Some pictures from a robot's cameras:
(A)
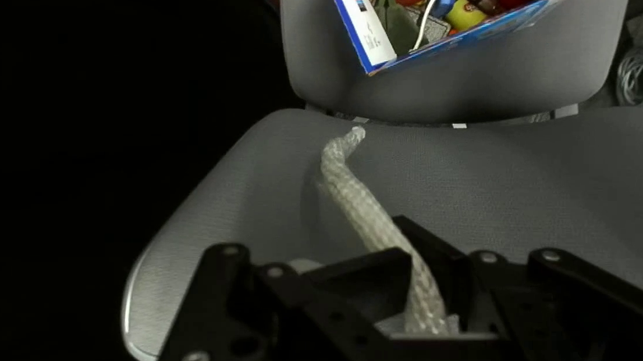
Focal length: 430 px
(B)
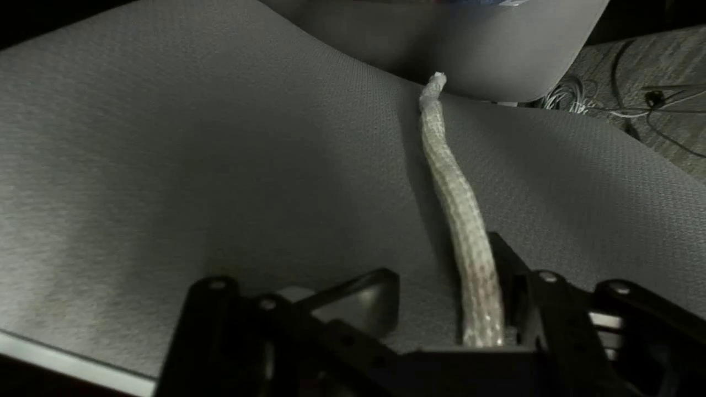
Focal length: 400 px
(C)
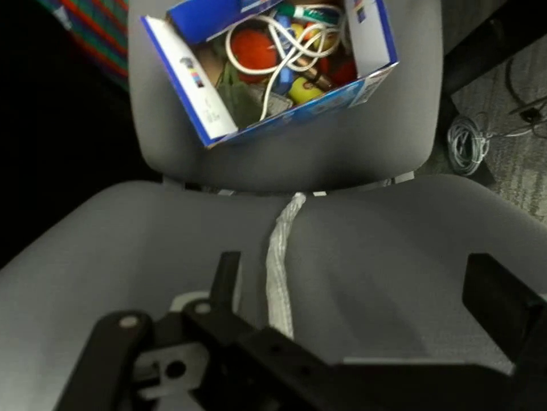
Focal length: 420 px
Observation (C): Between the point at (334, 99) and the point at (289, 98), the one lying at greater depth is the point at (289, 98).
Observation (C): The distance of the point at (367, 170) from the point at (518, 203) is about 75 centimetres.
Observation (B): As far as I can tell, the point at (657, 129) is 121 centimetres from the camera.
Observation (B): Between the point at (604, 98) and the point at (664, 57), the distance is 18 centimetres.
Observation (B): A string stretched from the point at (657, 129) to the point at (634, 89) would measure 17 centimetres.
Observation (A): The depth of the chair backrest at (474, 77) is 65 centimetres.
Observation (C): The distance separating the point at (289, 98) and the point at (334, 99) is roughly 16 centimetres.
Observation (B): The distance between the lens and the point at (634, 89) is 114 centimetres.
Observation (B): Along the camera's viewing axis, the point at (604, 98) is 114 centimetres out.
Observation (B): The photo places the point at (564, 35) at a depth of 59 centimetres.
